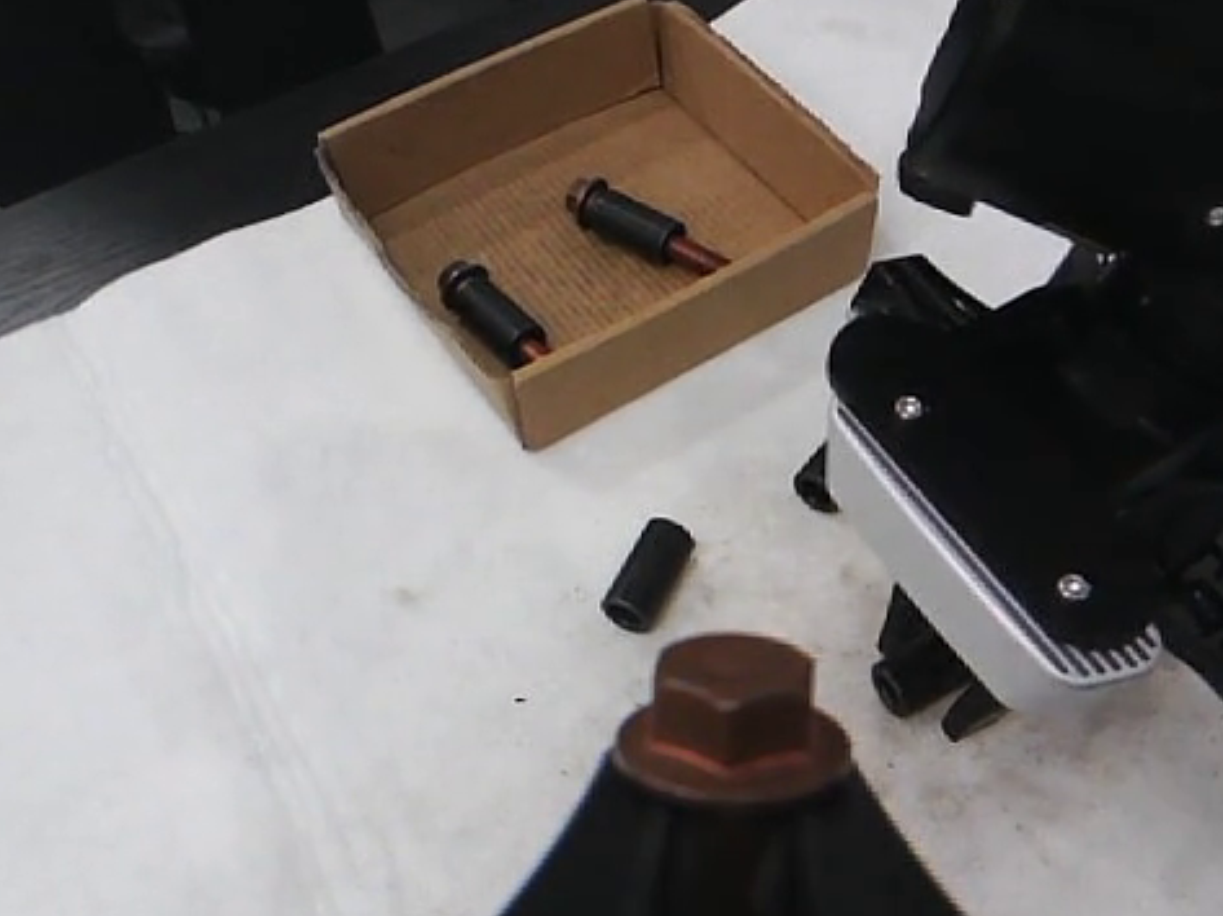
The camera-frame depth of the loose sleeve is 396 mm.
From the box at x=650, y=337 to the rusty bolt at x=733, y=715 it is 335 mm.
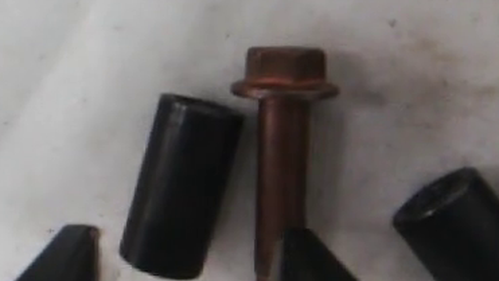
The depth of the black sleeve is 127 mm.
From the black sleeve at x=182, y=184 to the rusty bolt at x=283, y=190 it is 19 mm.
